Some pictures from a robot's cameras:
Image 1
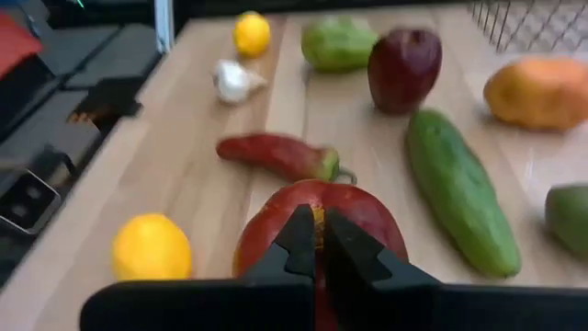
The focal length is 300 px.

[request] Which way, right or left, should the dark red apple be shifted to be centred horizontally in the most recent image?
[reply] left
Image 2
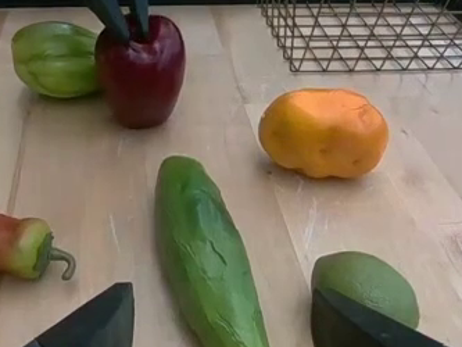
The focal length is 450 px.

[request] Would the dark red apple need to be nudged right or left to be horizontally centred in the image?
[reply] right
